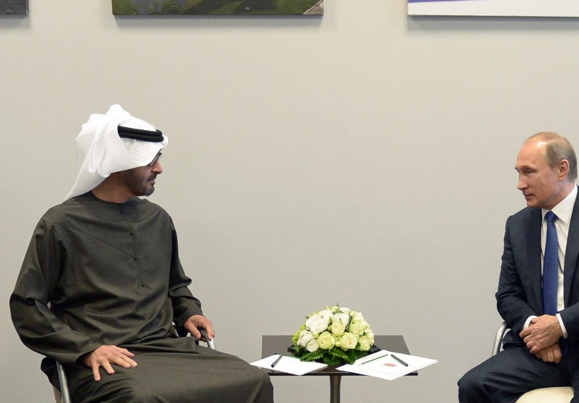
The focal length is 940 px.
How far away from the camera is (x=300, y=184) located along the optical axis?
4.54 m

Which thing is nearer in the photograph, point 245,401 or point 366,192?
point 245,401

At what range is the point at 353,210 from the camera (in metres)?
4.56

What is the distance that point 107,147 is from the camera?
3.45 m

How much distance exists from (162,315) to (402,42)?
1783 mm

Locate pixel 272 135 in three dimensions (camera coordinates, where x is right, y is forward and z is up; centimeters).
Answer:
(-8, 451, 31)

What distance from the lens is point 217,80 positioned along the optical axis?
14.7ft

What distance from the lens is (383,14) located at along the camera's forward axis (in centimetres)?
445

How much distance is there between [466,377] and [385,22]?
1.79m

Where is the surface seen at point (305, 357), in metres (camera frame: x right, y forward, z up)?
(0.06, 3.42, -0.57)

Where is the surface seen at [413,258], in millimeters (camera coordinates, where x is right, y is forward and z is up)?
(607, 4588, -278)

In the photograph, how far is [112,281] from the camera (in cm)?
352

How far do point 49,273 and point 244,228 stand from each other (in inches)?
51.9

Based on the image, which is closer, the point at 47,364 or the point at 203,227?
the point at 47,364

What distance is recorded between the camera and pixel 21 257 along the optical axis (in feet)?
14.9

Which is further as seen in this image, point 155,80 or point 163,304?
point 155,80

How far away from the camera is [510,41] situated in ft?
14.7

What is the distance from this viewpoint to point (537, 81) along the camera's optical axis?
449 cm

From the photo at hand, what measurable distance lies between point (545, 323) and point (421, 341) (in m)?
1.25

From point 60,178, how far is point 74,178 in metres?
0.07

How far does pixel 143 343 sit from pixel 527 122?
2163 millimetres
